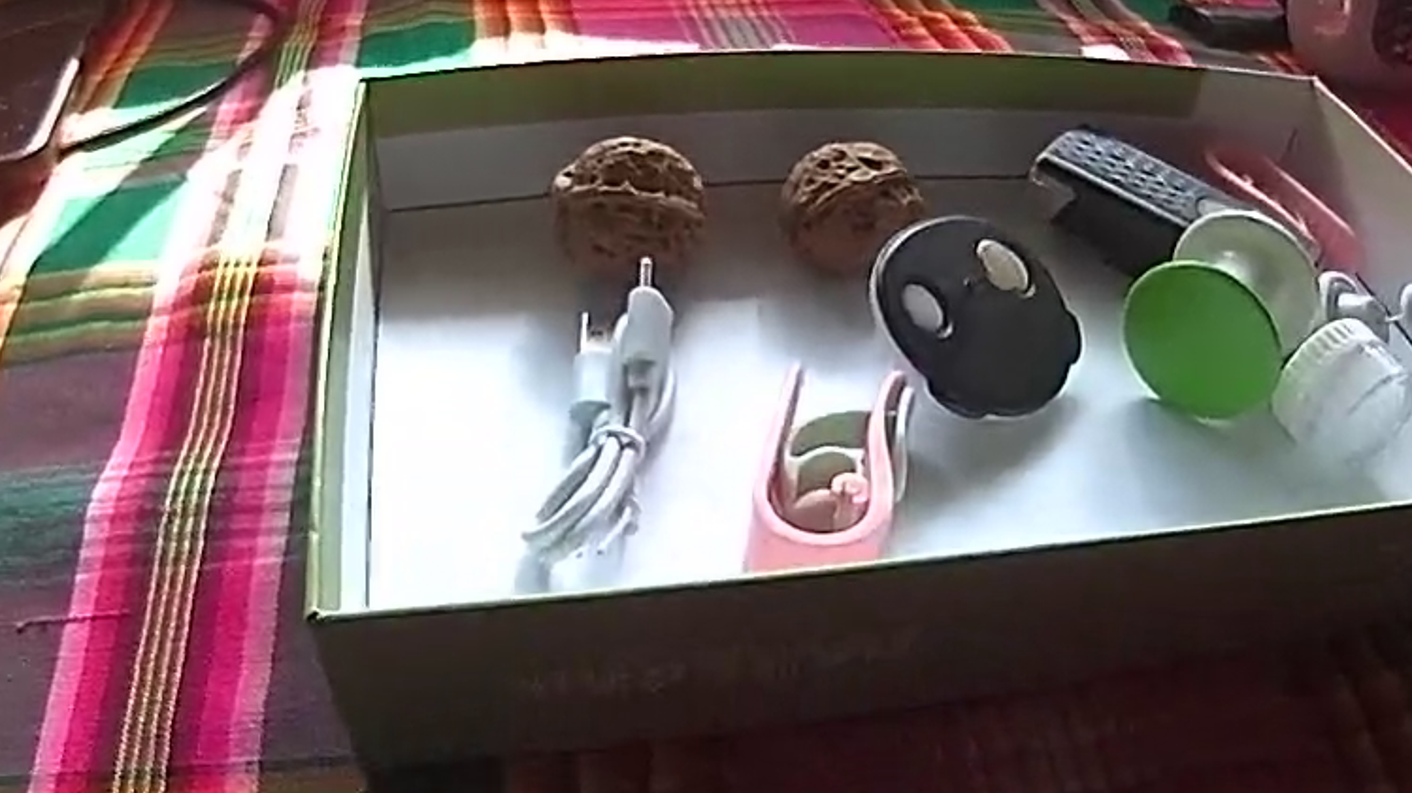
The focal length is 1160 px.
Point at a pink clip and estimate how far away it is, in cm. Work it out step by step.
Pixel: (824, 501)
Opposite edges: (763, 466), (903, 475)
Size in the image = √((903 − 763)² + (475 − 466)²) = 140 px
Physical size ≈ 2.2 cm
Depth = focal length × physical size ÷ size in the image = 1160 × 2.2 ÷ 140 = 18.2 cm
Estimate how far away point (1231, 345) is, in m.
0.200
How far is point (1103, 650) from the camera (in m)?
0.167
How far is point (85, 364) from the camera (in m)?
0.219
